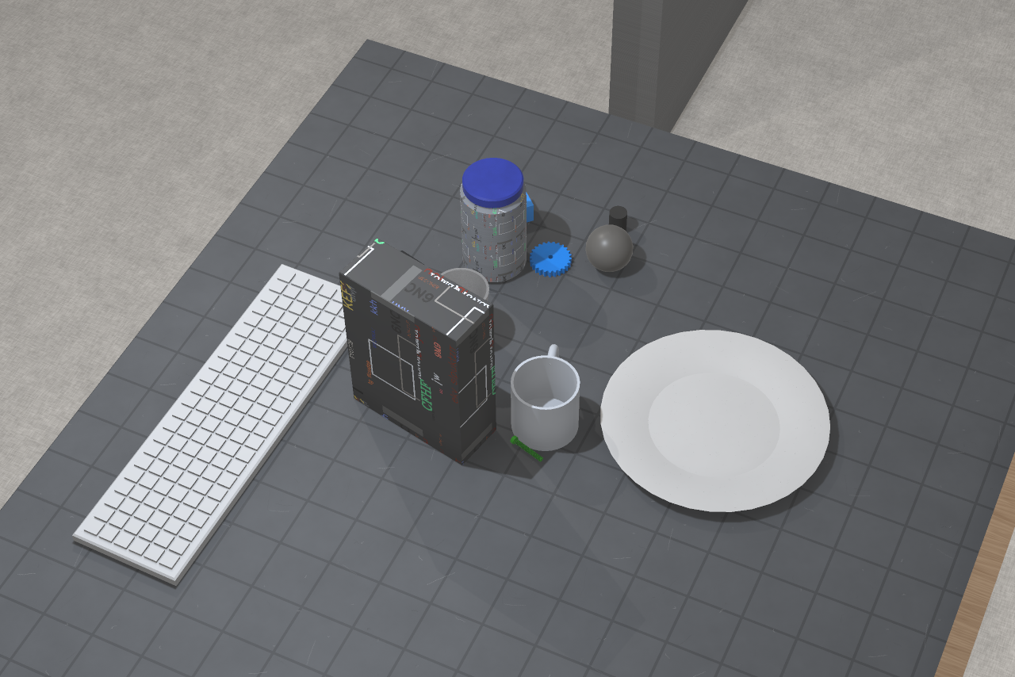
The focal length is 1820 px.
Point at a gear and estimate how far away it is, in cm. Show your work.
Position in the image: (550, 259)
Edge pixels: (530, 259), (571, 259)
Span in pixels = 571 - 530 = 41 px
Physical span ≈ 5.0 cm
Distance = focal length * physical span / span in pixels = 1820 * 5.0 / 41 = 222.0 cm
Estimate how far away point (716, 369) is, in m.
2.081
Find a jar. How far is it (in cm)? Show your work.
Position in the image: (494, 219)
Edge pixels: (493, 158), (493, 281)
Span in pixels = 281 - 158 = 123 px
Physical span ≈ 15.2 cm
Distance = focal length * physical span / span in pixels = 1820 * 15.2 / 123 = 224.9 cm
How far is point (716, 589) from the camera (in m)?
1.899
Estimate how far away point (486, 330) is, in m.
1.887
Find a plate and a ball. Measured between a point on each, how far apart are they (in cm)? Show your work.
Plate: at (715, 421), depth ≈ 203.5 cm
Ball: at (609, 248), depth ≈ 214.4 cm
Gap in the image plane ≈ 22.9 cm
Depth gap = 214.4 - 203.5 = 10.9 cm
Distance = sqrt(gap in the image plane^2 + depth gap^2) = sqrt(22.9^2 + 10.9^2) = 25.4 cm
